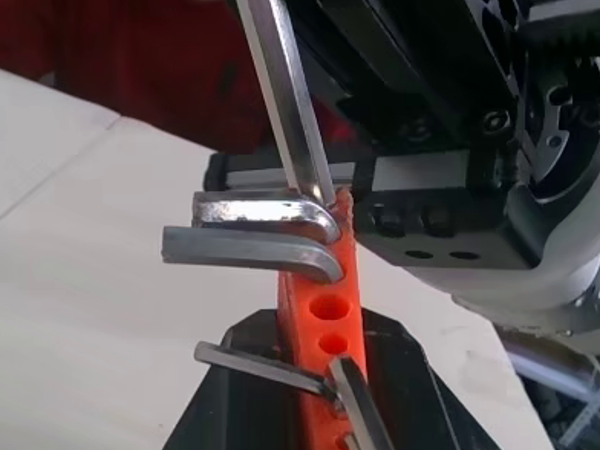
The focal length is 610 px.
Q1. In terms of distance from the camera, does the holder seen at x=325, y=417 exceed the point at x=51, y=2?
1. Yes
2. No
A1. 2

Q2. Find out if the point at x=472, y=28 is farther than 190 mm from the camera
1. Yes
2. No
A2. 2

Q3. Give an estimate of the distance between the point at x=332, y=84 and the holder seen at x=325, y=417.
1. 59 mm
2. 31 mm
A3. 1

